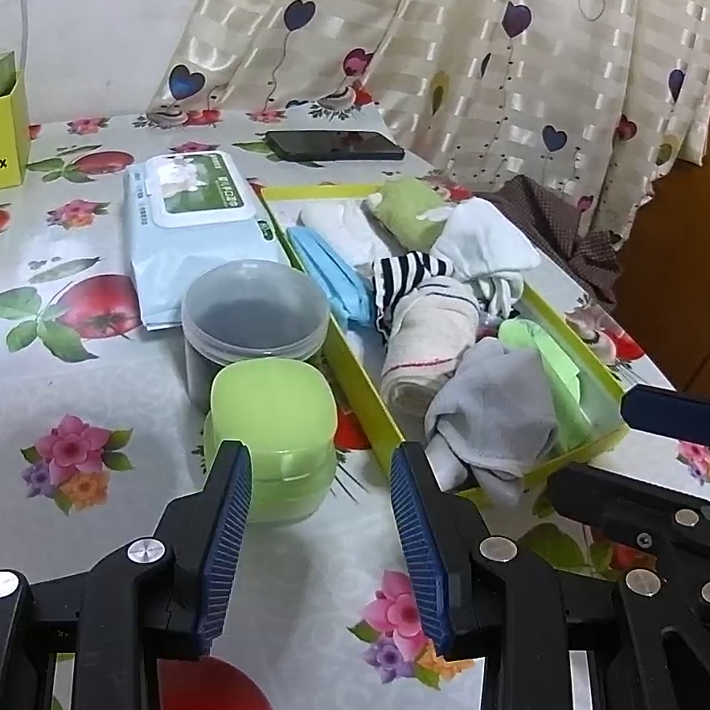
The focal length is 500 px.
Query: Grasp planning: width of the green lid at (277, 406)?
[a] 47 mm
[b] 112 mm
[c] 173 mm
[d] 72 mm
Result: a
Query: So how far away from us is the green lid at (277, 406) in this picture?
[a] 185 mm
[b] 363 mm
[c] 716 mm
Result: a
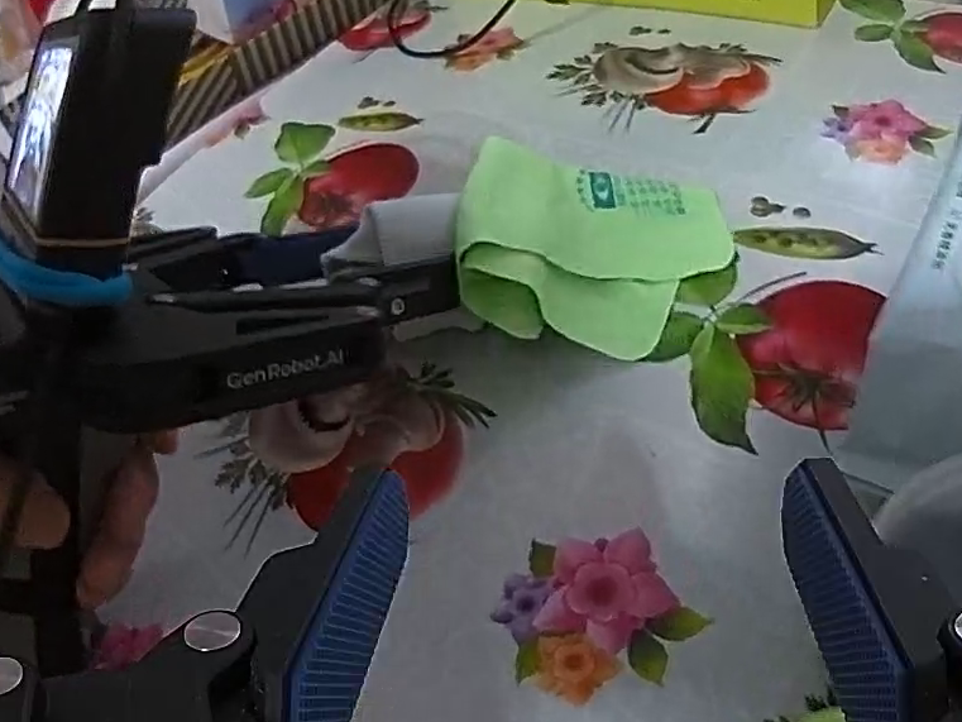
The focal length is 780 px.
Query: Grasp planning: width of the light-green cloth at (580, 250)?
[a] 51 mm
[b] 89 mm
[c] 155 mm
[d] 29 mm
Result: b
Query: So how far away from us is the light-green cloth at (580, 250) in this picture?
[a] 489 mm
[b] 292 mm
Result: b
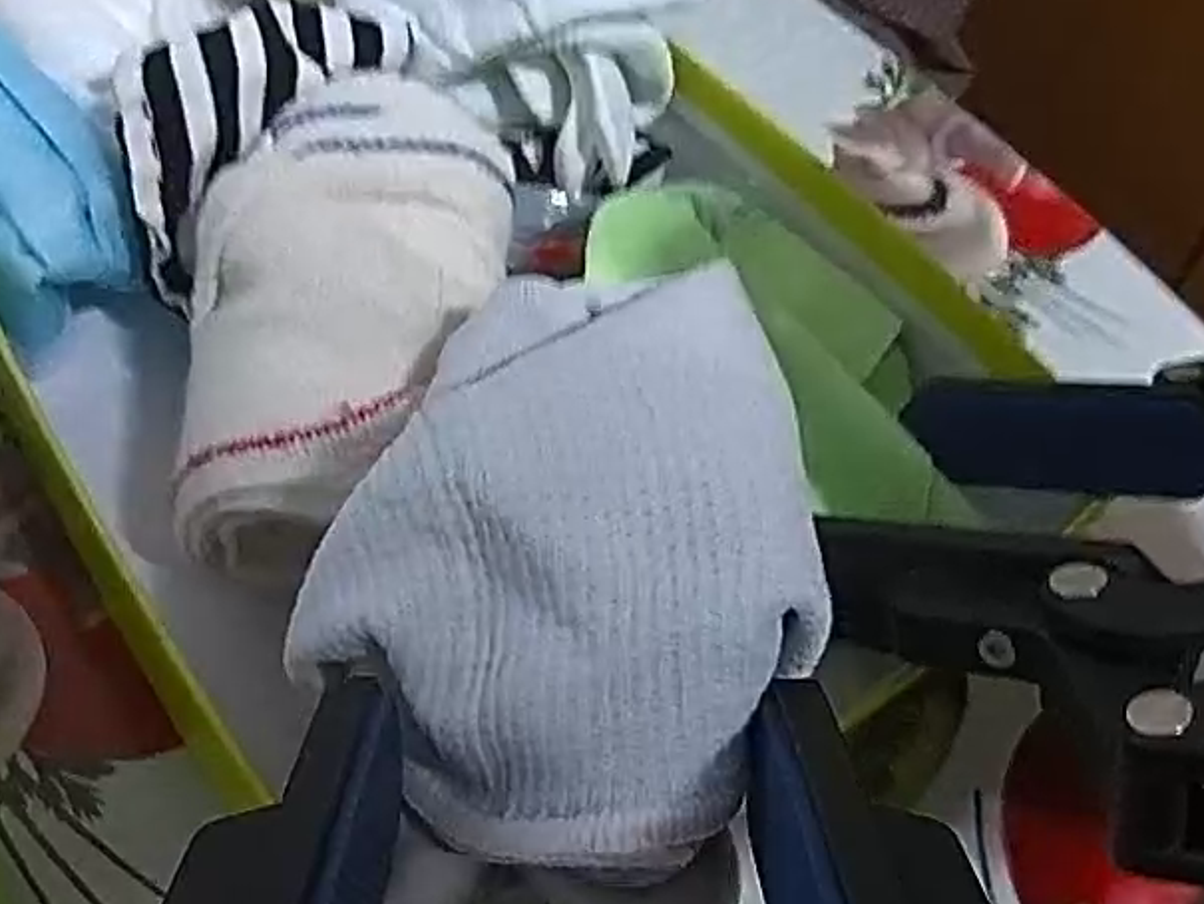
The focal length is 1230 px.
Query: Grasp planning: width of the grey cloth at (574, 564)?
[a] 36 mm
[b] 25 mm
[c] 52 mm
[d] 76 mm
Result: c
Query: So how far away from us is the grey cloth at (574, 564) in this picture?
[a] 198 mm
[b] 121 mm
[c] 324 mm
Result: b
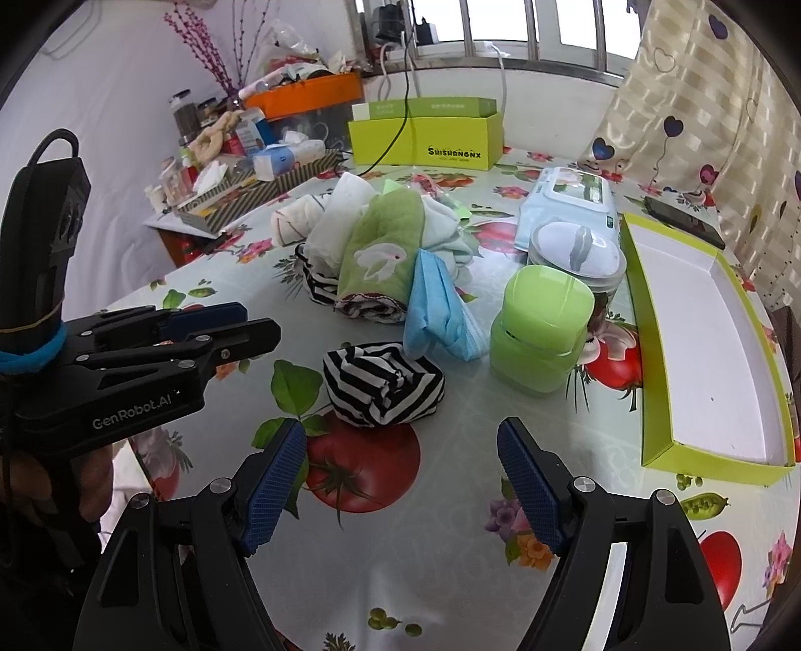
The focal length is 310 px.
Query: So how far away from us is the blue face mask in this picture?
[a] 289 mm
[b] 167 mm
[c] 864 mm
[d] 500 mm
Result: b
